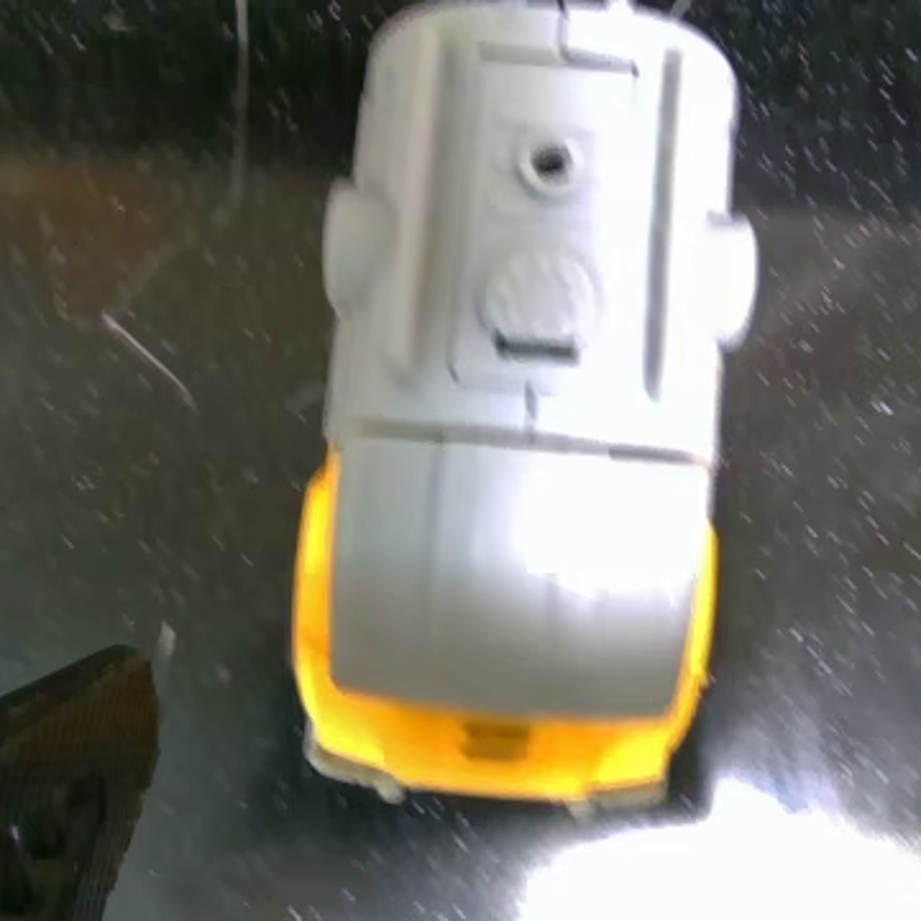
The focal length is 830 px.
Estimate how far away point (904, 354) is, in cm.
15.8
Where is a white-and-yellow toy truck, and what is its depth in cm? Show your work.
Location: (528, 385)
Edges: (328, 385), (718, 418)
Span in pixels = sqrt((718 - 328)**2 + (418 - 385)**2) = 391 px
True span ~ 4.3 cm
Depth = focal length * true span / span in pixels = 830 * 4.3 / 391 = 9.1 cm
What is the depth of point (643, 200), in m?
0.09
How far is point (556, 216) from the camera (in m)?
0.09
